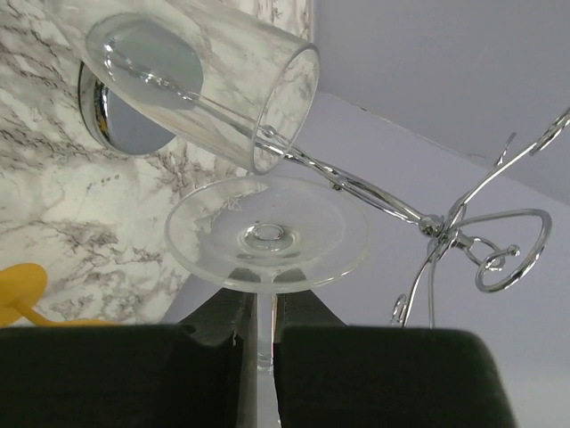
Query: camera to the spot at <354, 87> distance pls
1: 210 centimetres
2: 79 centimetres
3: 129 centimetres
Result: 2
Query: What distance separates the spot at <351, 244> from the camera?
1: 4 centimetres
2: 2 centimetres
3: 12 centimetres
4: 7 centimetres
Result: 3
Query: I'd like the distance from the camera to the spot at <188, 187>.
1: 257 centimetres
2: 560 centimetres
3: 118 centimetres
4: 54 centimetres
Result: 4
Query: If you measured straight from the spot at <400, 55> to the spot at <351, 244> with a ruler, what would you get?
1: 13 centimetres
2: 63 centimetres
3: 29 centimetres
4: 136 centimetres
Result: 2
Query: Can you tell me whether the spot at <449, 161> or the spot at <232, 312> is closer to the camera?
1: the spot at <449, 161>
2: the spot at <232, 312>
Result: 2
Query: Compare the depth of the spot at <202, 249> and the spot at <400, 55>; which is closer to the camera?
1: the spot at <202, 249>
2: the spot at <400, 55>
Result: 1
